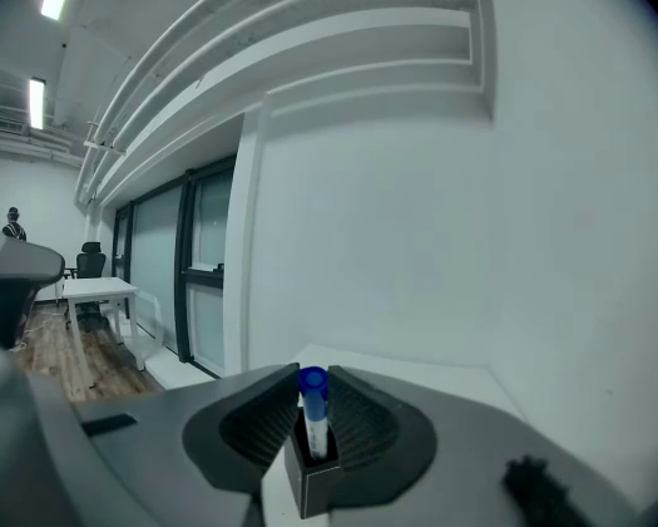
camera distance pixel (151, 191) minus pixel (273, 225): 88.7 centimetres
pixel (480, 183) range from camera: 48.3 centimetres
pixel (176, 156) → pixel (317, 117) length: 115.3 centimetres
pixel (329, 104) distance to camera: 64.9 centimetres
pixel (317, 117) or pixel (176, 156) in front: pixel (317, 117)
depth reading for pixel (326, 336): 63.7 centimetres
